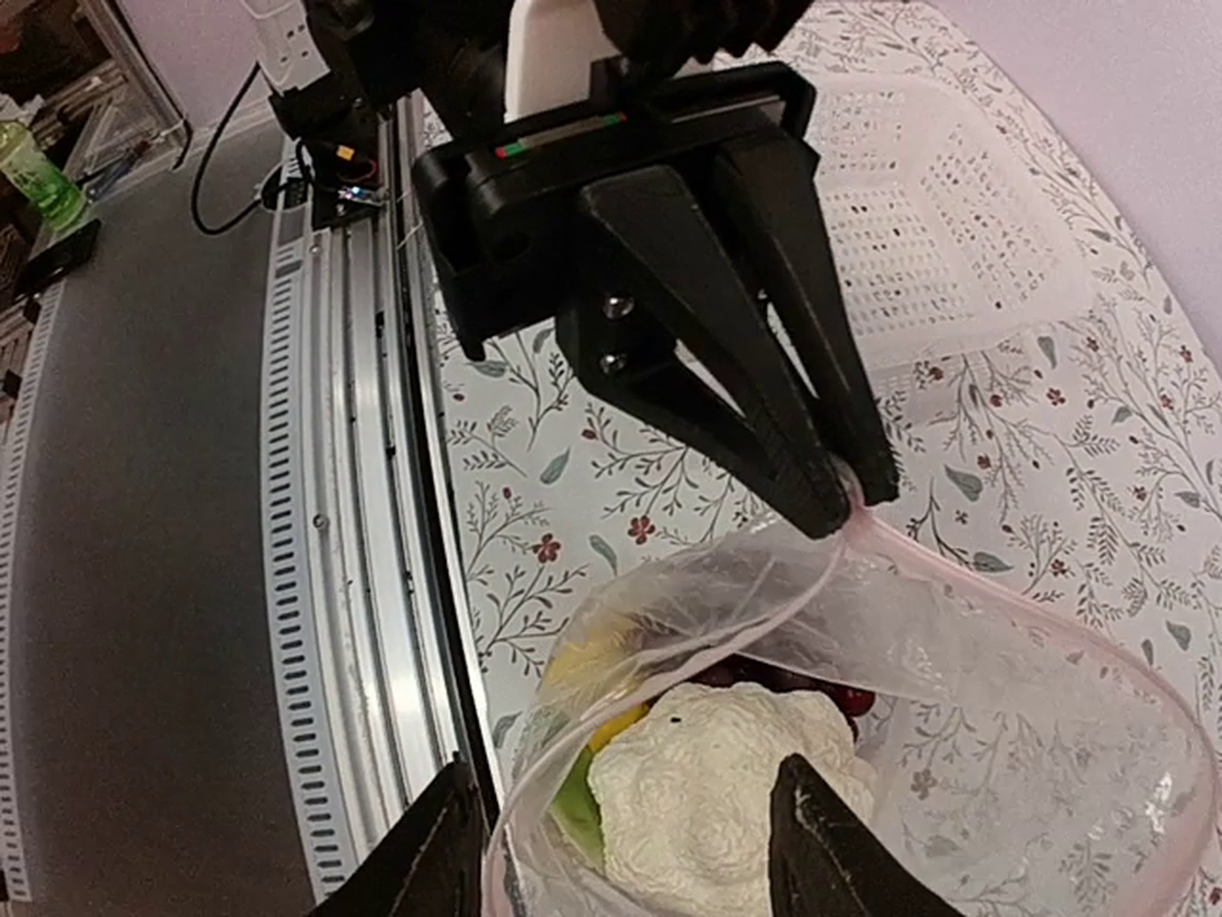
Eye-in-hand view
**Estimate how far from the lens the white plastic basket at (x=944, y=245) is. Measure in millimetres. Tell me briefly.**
Looks like 496 mm.

